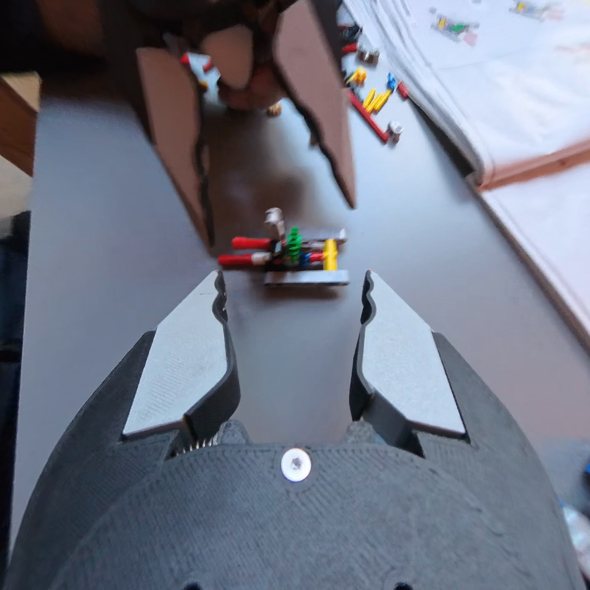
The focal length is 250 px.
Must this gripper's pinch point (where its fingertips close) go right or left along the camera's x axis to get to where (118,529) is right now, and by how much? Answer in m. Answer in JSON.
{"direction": "left", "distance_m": 0.029}

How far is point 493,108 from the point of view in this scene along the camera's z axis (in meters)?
0.191

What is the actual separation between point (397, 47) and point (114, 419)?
0.337m

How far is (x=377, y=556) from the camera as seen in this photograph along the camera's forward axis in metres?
0.039

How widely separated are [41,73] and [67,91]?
36mm

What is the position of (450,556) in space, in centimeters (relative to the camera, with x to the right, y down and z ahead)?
(2.5, 4.1, 3.9)

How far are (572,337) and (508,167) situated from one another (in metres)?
0.120

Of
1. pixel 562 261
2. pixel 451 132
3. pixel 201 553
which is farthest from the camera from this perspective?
pixel 451 132

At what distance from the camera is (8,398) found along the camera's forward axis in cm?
18.3

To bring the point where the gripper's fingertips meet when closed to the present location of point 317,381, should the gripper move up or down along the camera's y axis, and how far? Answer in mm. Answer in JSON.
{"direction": "down", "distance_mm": 66}

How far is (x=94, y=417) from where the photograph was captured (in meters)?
0.062

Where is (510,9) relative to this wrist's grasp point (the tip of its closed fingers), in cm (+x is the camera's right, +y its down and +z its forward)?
(20.6, -25.8, 8.3)

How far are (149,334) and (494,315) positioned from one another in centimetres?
19.4

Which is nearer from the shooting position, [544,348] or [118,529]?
[118,529]

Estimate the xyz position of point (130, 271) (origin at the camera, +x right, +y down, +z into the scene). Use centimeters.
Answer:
(-11.7, -1.7, 17.5)

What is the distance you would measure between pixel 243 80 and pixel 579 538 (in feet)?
0.930

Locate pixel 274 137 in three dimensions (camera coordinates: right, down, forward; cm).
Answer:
(-1.7, -13.2, 20.8)

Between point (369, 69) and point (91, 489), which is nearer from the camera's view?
point (91, 489)

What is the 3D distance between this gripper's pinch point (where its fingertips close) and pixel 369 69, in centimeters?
22.0

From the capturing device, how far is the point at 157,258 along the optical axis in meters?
0.177

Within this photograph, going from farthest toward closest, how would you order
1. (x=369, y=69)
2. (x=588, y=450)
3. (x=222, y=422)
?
(x=369, y=69), (x=588, y=450), (x=222, y=422)

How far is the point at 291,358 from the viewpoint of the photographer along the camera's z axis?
0.508 ft

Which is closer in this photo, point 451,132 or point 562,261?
point 562,261

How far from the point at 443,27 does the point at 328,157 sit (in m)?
0.226

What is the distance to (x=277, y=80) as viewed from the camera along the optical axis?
5.28 inches

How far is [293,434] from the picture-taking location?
0.142m

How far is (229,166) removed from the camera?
0.200m
